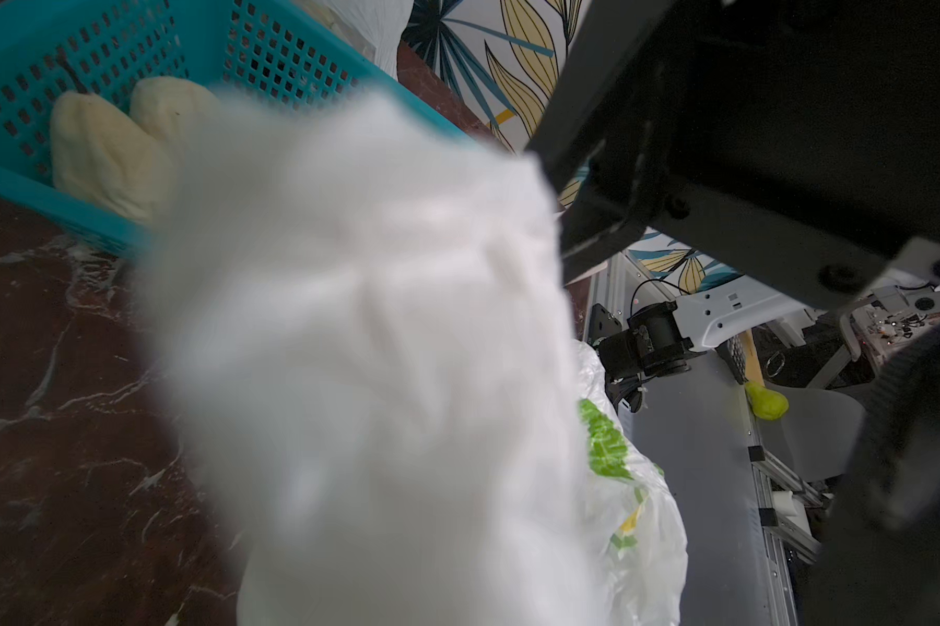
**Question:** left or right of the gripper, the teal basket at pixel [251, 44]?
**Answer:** left

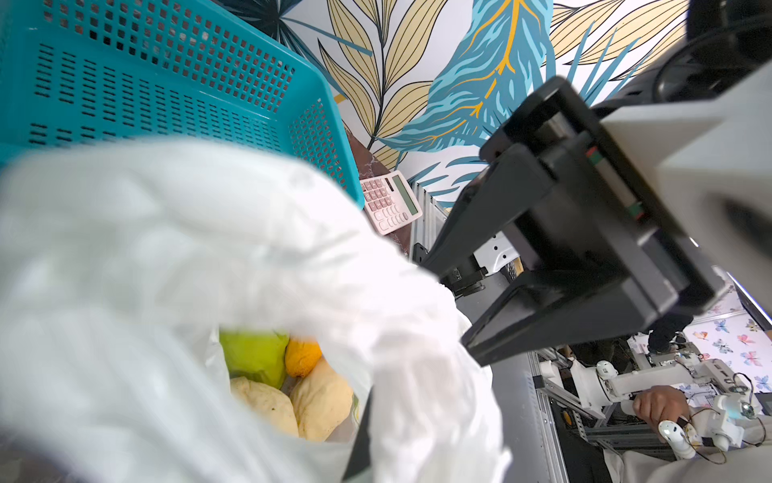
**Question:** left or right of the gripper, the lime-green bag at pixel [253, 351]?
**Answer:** left

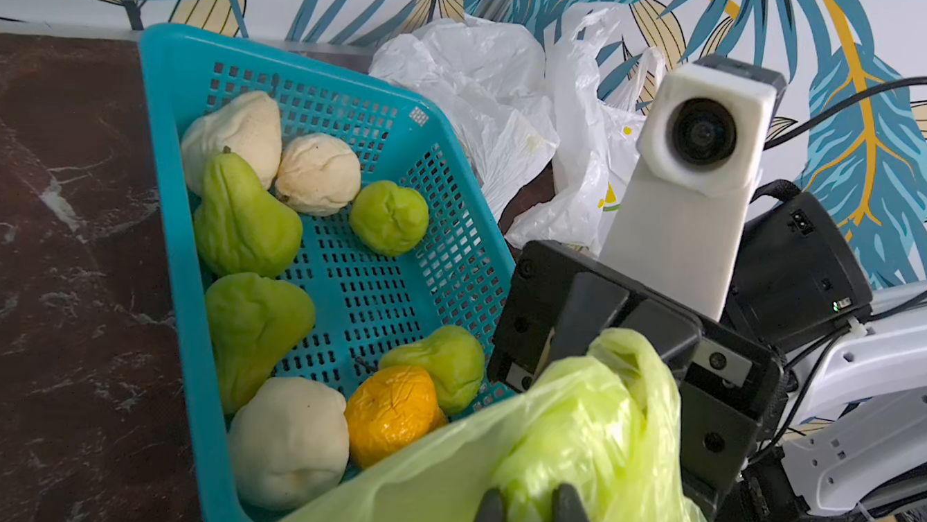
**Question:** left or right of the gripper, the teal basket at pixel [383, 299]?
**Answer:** left

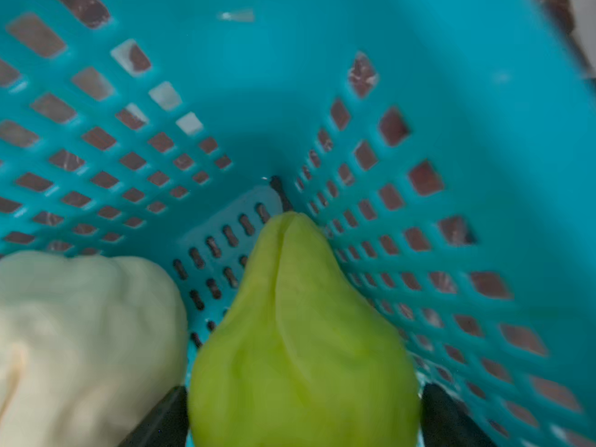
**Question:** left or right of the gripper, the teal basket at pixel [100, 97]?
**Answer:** left

